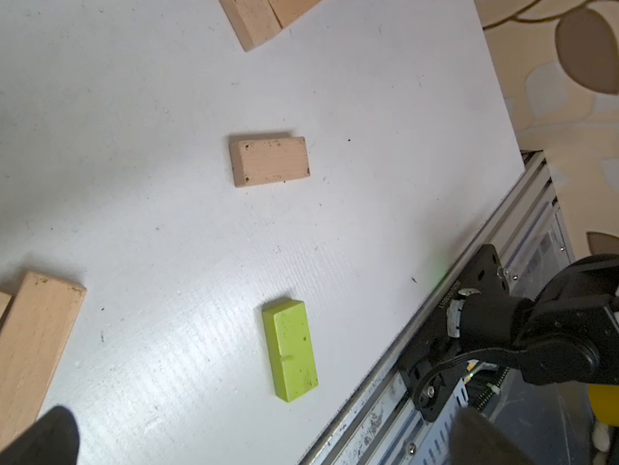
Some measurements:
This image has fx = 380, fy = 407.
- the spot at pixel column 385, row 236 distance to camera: 357 millimetres
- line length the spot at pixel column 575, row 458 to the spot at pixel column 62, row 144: 727 millimetres
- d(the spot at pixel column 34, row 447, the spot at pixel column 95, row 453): 153 millimetres
